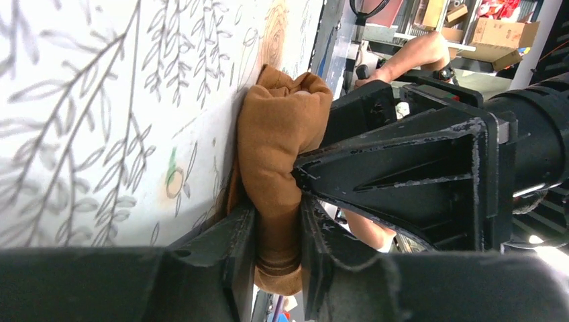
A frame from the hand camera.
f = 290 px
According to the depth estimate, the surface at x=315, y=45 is 241 mm from the camera.
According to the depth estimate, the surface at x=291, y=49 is 171 mm from the camera.
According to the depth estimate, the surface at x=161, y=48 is 61 mm from the camera.
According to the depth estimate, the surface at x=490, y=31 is 3292 mm from the camera.
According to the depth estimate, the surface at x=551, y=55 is 3152 mm from the camera.
